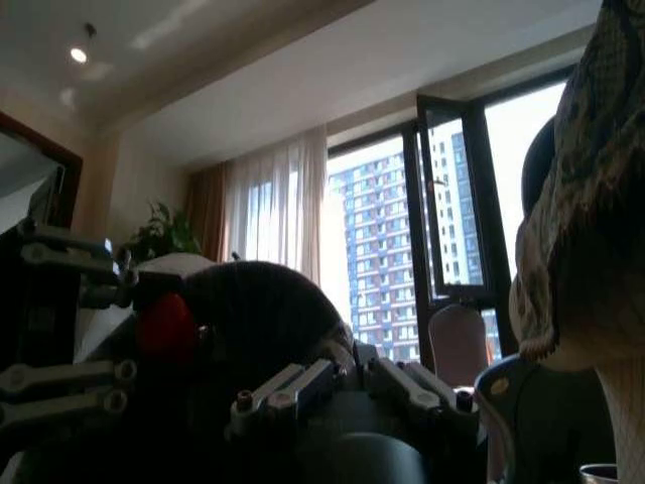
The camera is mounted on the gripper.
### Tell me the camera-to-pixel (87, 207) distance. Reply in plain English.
About 2.93 meters.

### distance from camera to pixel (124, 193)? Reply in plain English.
2.95 meters.

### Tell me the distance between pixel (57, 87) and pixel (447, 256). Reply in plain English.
Around 3.49 meters.

